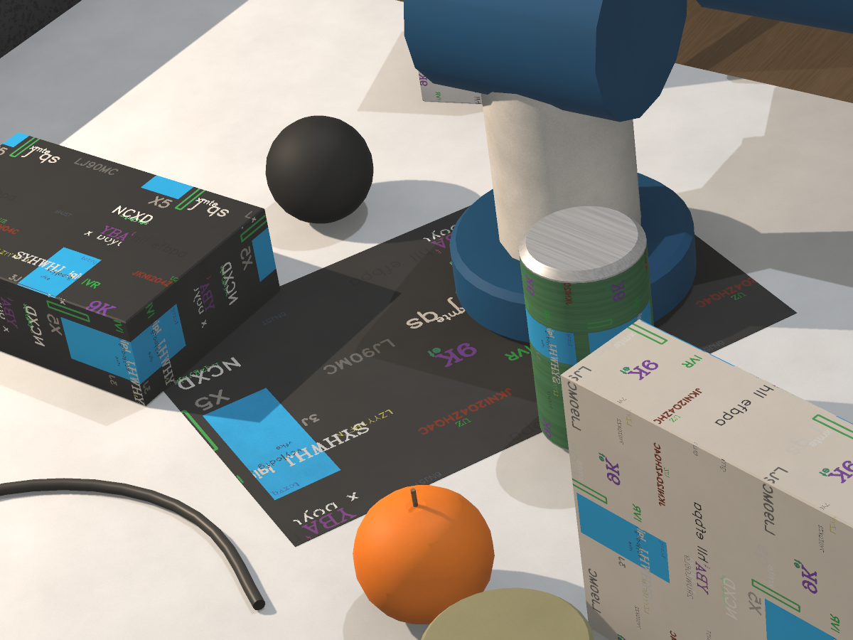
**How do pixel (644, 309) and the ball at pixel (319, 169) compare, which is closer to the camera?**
Pixel (644, 309).

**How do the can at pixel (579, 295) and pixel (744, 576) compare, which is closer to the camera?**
Pixel (744, 576).

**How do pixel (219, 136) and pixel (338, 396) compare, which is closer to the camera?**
Pixel (338, 396).

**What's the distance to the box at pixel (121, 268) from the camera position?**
1.38 meters.

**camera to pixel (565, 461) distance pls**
1.29 meters.

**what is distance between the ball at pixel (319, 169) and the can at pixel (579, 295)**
0.29 meters.

